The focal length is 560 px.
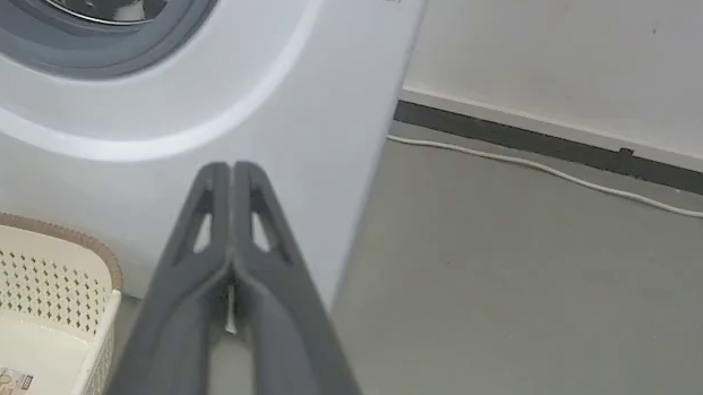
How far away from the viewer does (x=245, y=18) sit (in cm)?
39.2

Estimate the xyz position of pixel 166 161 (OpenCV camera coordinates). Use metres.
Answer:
(-0.161, -0.031, 0.471)

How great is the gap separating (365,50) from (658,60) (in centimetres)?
68.3

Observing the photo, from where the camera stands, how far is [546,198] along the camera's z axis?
96.3 cm

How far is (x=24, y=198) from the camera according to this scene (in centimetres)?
55.2

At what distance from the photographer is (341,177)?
447 mm

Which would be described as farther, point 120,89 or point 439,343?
point 439,343

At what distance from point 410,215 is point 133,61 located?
537mm

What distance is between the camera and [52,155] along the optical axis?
499 millimetres

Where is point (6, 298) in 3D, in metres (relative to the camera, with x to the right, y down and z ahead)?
(-0.395, 0.122, 0.583)

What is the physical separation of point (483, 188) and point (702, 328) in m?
0.322

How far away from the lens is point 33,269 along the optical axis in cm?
56.0

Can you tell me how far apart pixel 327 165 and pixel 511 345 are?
419 mm

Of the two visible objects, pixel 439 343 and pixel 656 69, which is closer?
pixel 439 343

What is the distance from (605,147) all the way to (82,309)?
832mm

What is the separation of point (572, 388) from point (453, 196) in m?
0.315

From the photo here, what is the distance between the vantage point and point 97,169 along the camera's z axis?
499 millimetres

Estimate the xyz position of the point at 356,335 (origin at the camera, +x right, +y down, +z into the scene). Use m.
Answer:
(0.002, 0.166, 0.708)

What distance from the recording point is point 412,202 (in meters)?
0.898

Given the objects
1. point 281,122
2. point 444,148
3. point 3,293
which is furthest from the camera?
point 444,148

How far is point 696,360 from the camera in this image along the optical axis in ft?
2.590

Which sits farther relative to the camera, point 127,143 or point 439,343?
point 439,343

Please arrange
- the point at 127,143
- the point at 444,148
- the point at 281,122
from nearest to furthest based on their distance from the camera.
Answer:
the point at 281,122 → the point at 127,143 → the point at 444,148
